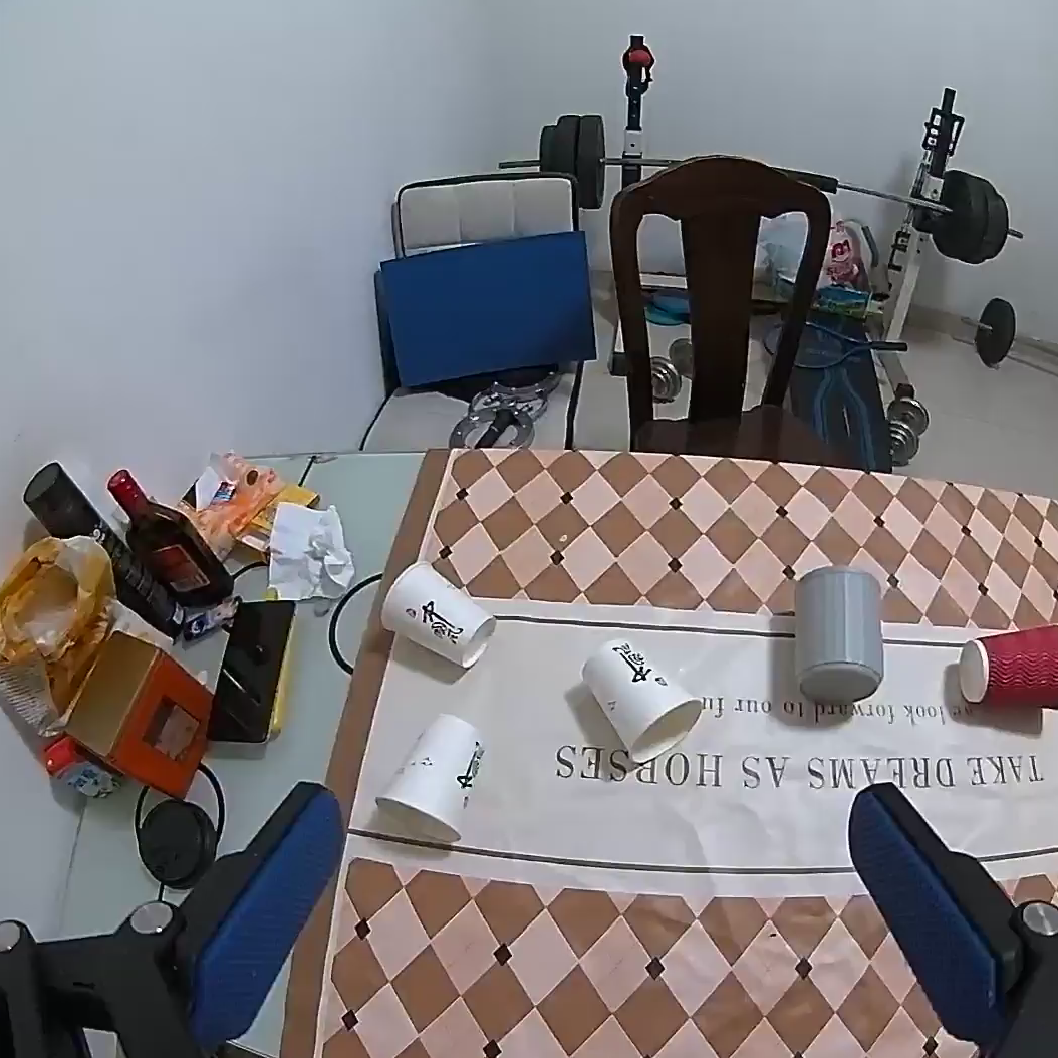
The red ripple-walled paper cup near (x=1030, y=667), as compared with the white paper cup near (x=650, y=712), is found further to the right in the image.
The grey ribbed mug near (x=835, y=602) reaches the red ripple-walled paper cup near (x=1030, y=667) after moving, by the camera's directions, 204 millimeters to the right, 61 millimeters down and 36 millimeters back.
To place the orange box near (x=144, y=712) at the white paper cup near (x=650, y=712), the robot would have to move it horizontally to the right in the image.
